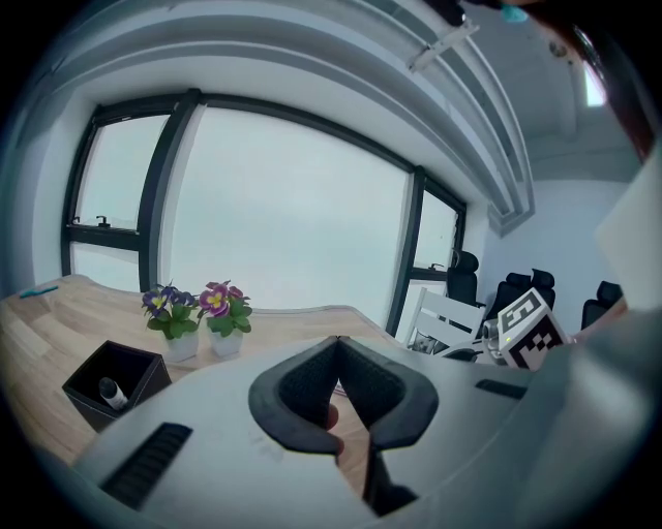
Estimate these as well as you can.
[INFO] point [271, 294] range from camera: 34.0 inches
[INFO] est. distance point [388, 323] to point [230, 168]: 59.8 inches
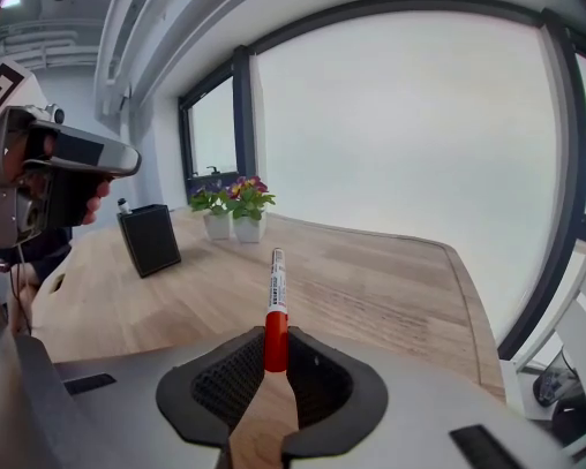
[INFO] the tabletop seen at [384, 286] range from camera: 9.3 inches
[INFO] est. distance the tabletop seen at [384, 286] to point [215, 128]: 60.2 inches
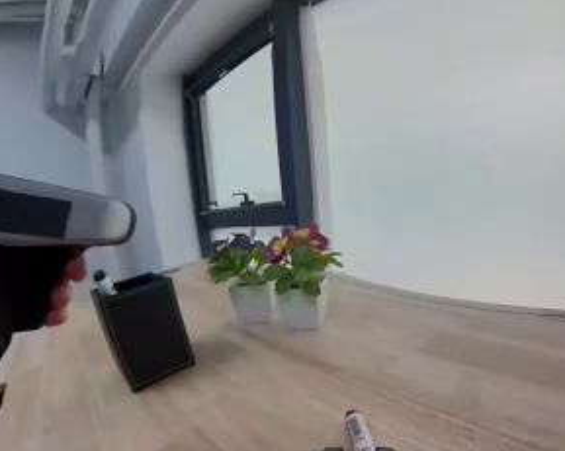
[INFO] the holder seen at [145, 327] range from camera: 12.8 inches
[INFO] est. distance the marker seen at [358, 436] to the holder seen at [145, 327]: 10.4 inches
